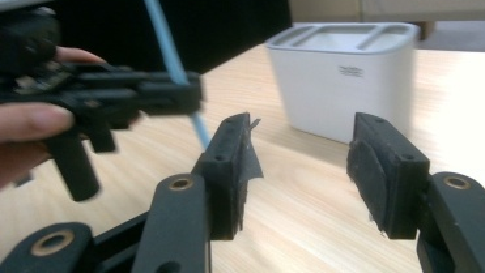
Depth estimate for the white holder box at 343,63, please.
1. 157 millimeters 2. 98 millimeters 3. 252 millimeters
3
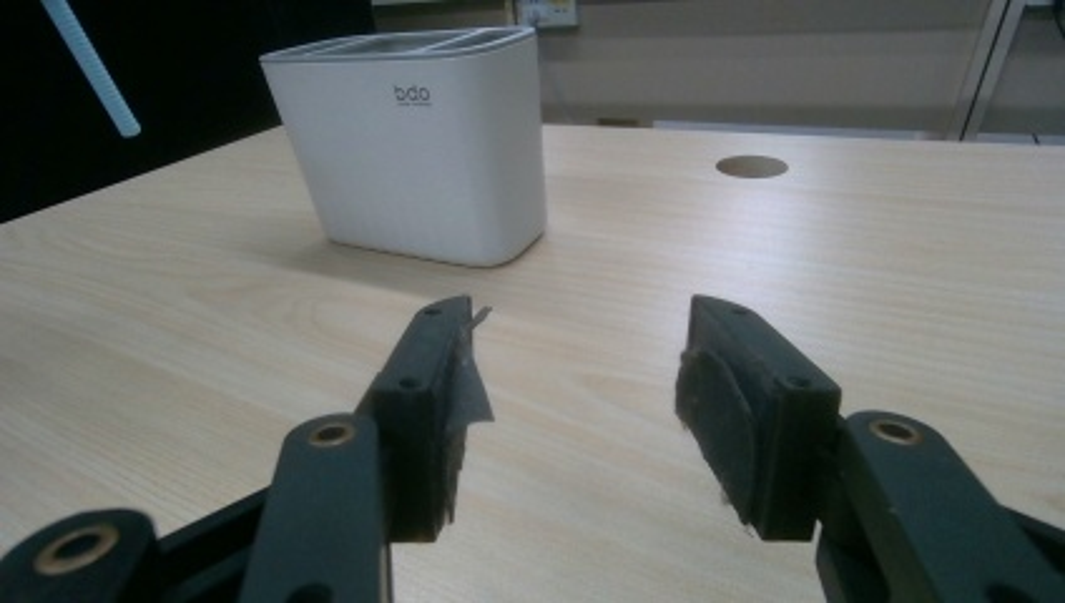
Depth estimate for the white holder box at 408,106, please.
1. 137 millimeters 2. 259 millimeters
2
